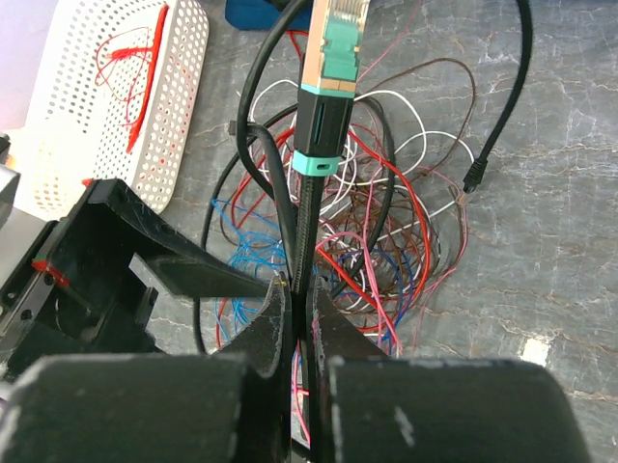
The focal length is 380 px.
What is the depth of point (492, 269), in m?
0.314
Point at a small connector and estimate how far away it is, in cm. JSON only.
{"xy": [473, 178], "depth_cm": 31.9}
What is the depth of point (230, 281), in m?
0.242
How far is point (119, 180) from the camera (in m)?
0.213
